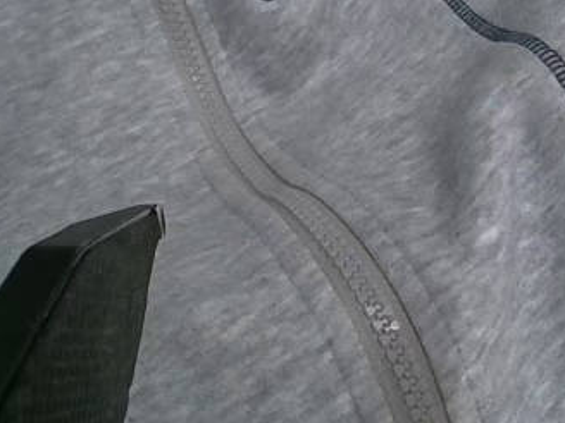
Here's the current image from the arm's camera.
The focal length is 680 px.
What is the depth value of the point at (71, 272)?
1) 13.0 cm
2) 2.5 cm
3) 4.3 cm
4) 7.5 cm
4

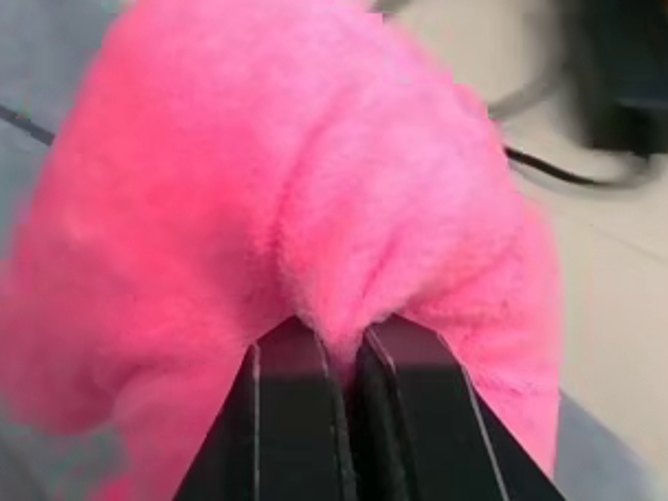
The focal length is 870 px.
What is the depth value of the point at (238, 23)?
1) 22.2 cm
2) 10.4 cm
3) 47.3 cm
2

